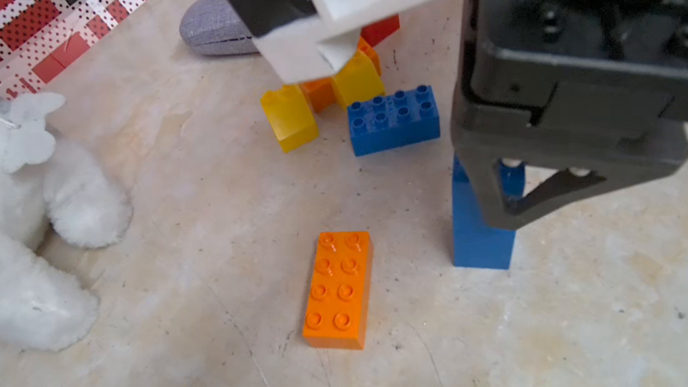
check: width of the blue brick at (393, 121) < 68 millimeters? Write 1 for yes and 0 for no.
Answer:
1
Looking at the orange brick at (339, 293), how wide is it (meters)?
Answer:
0.034 meters.
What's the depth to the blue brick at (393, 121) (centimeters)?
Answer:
29.6 centimeters.
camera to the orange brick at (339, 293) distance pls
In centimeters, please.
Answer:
23.9 centimeters.
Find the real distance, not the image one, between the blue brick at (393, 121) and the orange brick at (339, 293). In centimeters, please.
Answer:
12.6 centimeters.
